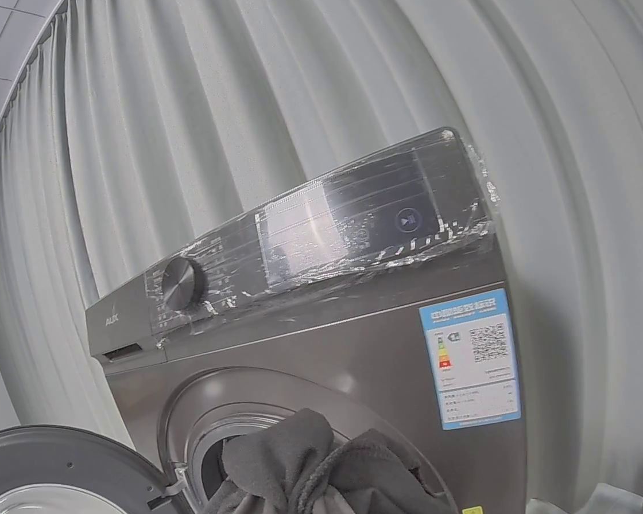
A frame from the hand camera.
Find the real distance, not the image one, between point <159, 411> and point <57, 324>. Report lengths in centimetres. 149.8
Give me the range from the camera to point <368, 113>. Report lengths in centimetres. 71.6
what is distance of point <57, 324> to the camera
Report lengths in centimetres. 123.7
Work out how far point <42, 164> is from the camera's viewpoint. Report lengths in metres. 1.231
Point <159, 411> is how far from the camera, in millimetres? 356
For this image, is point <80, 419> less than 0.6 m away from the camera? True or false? false
